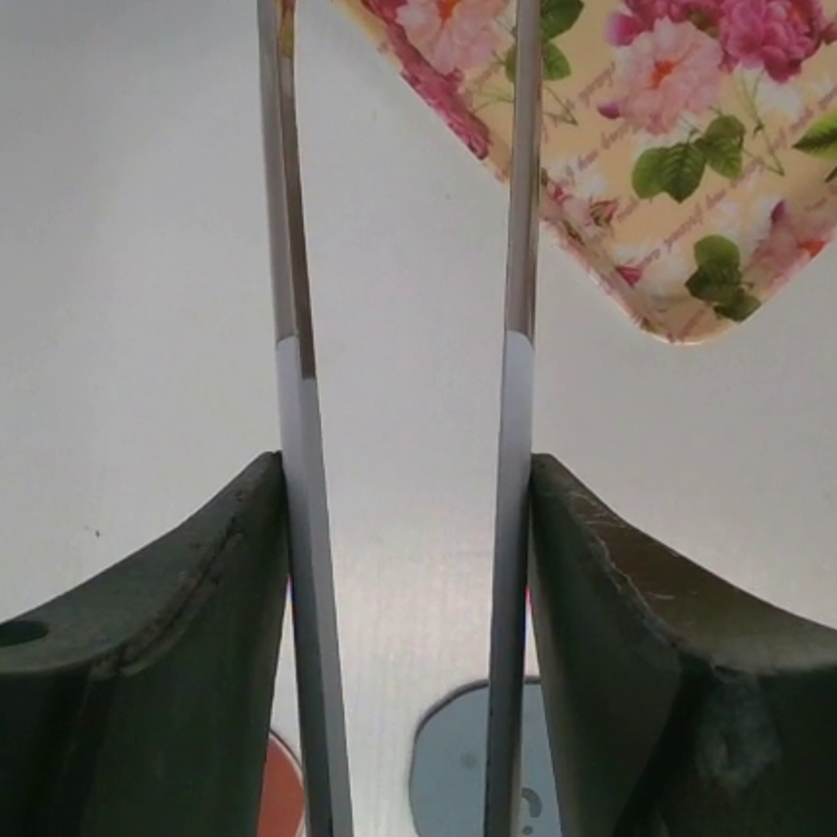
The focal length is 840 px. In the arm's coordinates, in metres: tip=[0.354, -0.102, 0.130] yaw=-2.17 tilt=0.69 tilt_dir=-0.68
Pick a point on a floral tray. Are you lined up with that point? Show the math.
Floral tray: at (781, 37)
Where the gripper would land if lowered vertically: (387, 354)
Error right in the image ≈ 0.117 m
Error up in the image ≈ 0.096 m
Image right, in the arm's axes = (cos(yaw), sin(yaw)) = (cos(-2.17), sin(-2.17)) = (-0.564, -0.826)
Image up, in the arm's axes = (-sin(yaw), cos(yaw)) = (0.826, -0.564)
Move = error right × image right + error up × image up = 0.117 × (-0.564, -0.826) + 0.096 × (0.826, -0.564) = (0.013, -0.151) m
Goal = tip + move = (0.354, -0.102) + (0.013, -0.151) = (0.367, -0.253) m
Distance to move = √(0.013² + (-0.151)²) = 0.152 m
Lined up (within 0.02 m)? 0.152 ≥ 0.02, so no
